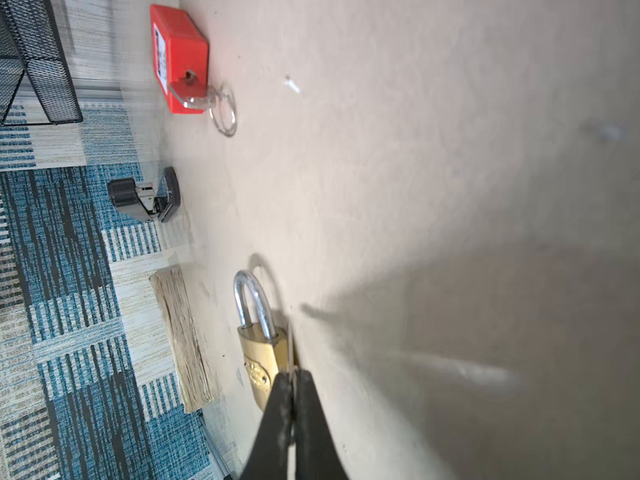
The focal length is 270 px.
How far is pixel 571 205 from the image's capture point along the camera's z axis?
48 millimetres

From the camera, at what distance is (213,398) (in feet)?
1.228

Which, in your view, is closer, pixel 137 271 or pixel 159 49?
pixel 159 49

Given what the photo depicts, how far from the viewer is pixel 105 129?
58.0cm

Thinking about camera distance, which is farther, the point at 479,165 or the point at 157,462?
the point at 157,462

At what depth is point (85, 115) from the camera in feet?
1.839

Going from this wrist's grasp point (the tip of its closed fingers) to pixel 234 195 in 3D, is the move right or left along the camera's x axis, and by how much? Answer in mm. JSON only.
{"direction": "left", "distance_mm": 41}

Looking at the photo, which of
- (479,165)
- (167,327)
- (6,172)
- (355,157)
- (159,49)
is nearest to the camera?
(479,165)

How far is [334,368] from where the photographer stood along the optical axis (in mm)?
113

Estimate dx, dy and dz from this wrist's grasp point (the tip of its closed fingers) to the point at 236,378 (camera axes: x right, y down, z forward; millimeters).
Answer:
(-69, 72, 154)

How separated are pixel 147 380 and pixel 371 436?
0.629 meters

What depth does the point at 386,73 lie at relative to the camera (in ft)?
0.219

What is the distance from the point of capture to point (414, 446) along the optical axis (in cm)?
8.6

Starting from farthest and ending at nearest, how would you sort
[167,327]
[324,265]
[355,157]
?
1. [167,327]
2. [324,265]
3. [355,157]

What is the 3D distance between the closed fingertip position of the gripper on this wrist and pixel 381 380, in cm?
3.1

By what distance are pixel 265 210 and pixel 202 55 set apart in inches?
3.54

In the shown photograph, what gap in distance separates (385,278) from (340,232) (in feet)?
0.068

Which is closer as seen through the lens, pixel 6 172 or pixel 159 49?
pixel 159 49

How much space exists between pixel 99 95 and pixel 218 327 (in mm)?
637

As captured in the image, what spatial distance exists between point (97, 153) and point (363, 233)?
0.730 metres

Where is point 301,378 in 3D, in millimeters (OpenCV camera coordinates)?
(-6, 42, 88)

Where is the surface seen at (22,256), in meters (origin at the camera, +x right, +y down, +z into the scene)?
(-0.575, 0.030, 0.464)

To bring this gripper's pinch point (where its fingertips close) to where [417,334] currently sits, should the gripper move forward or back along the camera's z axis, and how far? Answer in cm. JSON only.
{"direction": "back", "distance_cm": 1.8}

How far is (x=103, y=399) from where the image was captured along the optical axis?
501 mm

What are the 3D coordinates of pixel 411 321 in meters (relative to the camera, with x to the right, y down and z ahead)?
(0.024, 0.021, 0.077)

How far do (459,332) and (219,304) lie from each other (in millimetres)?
219

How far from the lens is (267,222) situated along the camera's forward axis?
131mm
